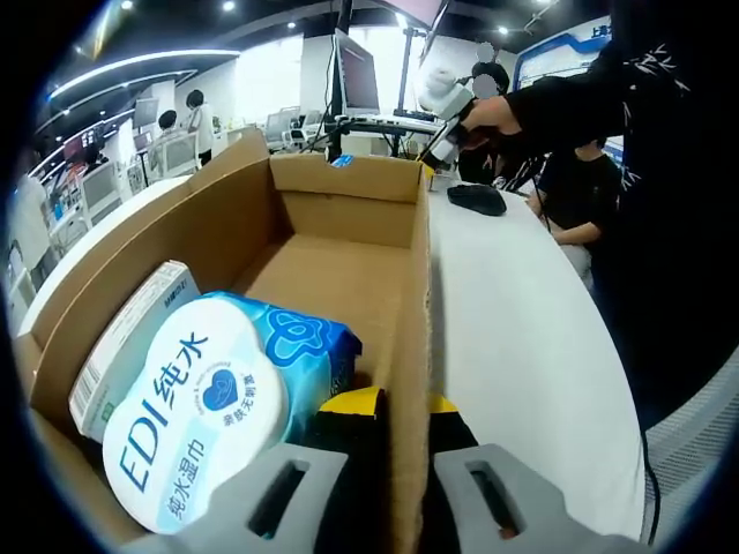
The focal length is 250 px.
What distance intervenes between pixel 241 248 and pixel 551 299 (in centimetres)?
30.1

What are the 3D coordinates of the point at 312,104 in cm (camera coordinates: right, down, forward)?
(-119.3, -297.2, 317.4)

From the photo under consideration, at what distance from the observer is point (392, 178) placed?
7.81 inches

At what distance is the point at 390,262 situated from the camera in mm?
227

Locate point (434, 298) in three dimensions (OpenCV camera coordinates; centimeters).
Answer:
(4.2, 1.4, 19.6)

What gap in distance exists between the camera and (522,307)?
0.193 m

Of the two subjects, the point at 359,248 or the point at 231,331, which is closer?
the point at 231,331

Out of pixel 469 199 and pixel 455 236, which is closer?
pixel 455 236

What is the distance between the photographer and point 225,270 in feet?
0.571

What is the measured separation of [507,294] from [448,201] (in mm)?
216

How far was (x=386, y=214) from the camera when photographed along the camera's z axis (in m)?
0.223

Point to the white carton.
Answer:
(129, 346)

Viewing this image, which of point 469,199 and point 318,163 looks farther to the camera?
point 469,199

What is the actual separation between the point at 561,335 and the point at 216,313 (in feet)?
0.803

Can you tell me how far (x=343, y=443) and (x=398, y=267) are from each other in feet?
0.568

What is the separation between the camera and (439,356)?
154 mm

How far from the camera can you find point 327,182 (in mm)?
208

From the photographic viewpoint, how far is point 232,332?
81 millimetres
